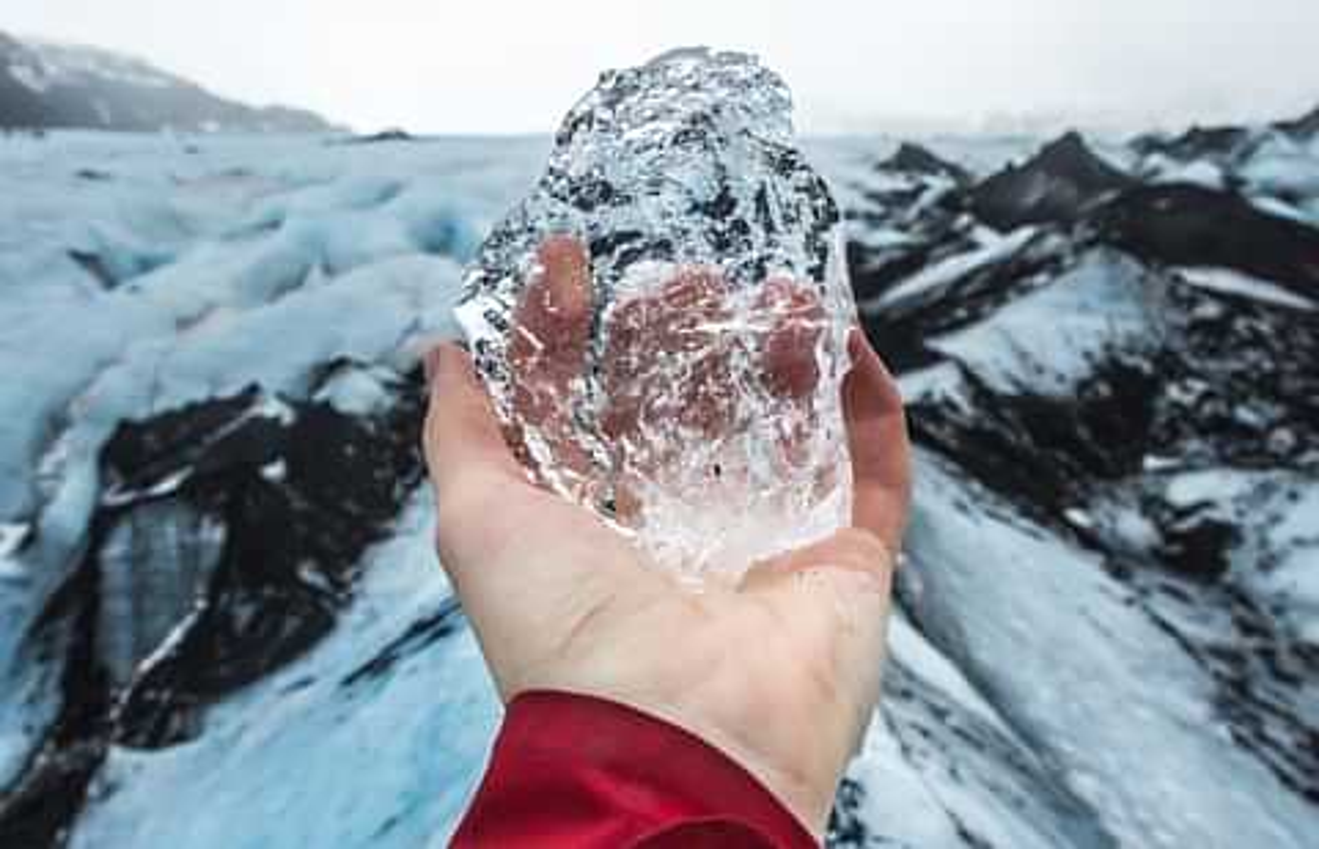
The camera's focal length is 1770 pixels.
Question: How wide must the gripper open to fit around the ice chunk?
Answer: 8.5 centimetres

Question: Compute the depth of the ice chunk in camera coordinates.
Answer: 39.9 centimetres

